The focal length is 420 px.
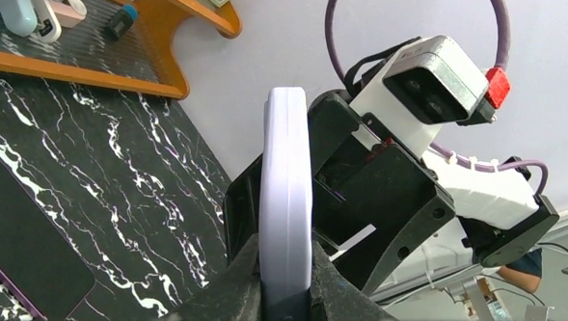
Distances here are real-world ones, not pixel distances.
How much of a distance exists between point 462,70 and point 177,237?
1.463 feet

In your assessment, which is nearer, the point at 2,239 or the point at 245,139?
the point at 2,239

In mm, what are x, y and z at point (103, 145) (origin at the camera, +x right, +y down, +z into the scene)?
(-223, -19, 523)

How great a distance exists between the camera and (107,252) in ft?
1.439

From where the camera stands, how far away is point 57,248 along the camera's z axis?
381mm

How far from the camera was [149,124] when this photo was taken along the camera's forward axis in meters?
0.643

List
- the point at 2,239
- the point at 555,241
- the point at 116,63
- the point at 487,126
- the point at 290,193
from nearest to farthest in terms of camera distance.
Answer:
the point at 290,193 < the point at 2,239 < the point at 116,63 < the point at 487,126 < the point at 555,241

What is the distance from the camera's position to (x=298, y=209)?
0.096 metres

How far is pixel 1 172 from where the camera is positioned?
366mm

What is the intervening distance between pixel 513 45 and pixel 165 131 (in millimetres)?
591

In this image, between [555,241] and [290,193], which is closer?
[290,193]

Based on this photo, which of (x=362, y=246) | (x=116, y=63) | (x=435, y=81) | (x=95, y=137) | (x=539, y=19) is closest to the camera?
(x=435, y=81)

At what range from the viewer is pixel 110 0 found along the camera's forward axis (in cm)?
68.1

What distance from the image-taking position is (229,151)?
0.816 meters

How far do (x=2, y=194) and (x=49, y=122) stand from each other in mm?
125

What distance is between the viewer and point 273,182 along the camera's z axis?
9.9 cm

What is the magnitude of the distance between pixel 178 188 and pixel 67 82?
0.670 ft

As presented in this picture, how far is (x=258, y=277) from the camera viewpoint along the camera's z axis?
0.321 ft

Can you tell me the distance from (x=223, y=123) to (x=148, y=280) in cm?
38.9

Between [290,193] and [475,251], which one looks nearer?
[290,193]

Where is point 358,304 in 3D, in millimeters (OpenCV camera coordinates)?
(15, 29, 82)

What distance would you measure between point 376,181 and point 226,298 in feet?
0.606

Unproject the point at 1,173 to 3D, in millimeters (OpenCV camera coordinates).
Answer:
(-246, 11, 365)
